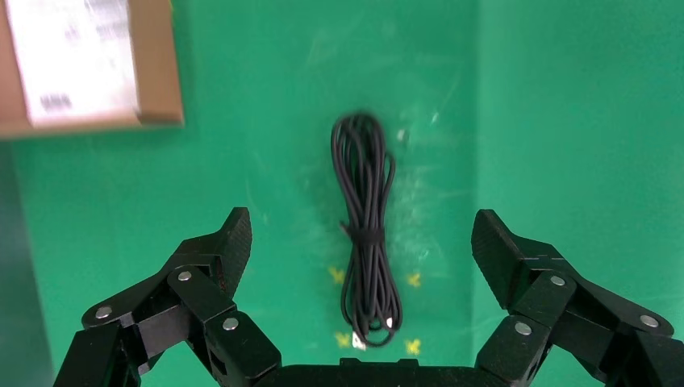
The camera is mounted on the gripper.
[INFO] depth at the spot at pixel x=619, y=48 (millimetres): 236
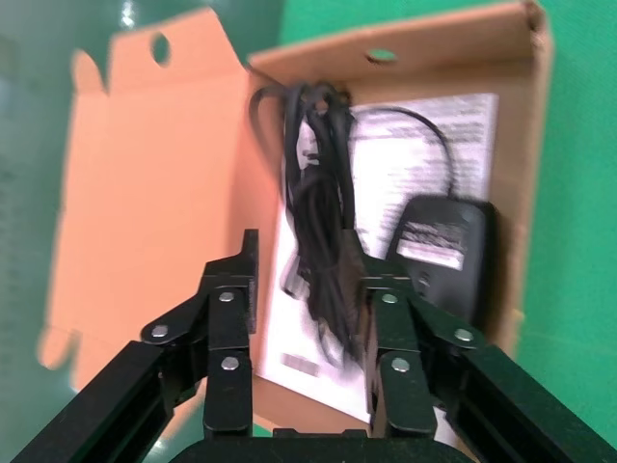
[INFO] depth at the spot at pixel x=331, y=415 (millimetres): 265
